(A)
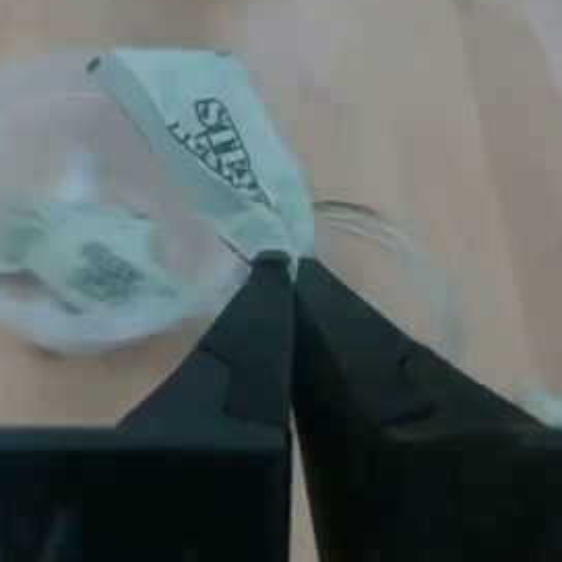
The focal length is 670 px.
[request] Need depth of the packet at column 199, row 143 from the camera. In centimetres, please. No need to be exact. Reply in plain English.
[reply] In camera coordinates, the packet at column 199, row 143 has a depth of 11 centimeters.
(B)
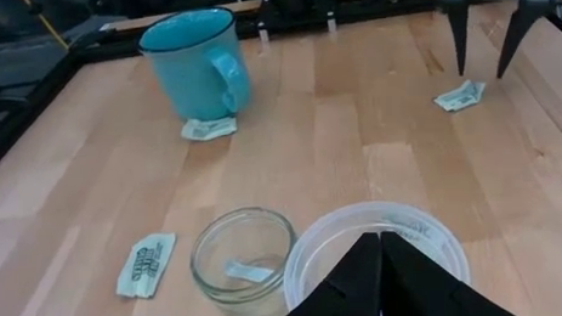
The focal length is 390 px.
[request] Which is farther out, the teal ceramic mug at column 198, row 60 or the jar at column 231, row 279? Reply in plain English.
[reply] Between the teal ceramic mug at column 198, row 60 and the jar at column 231, row 279, the one lying at greater depth is the teal ceramic mug.
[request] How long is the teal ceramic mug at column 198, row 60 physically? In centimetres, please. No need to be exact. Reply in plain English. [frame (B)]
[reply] The physical length of the teal ceramic mug at column 198, row 60 comes to roughly 13 centimeters.
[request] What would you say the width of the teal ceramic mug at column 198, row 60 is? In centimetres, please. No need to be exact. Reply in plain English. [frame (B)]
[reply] The breadth of the teal ceramic mug at column 198, row 60 is about 9 centimeters.
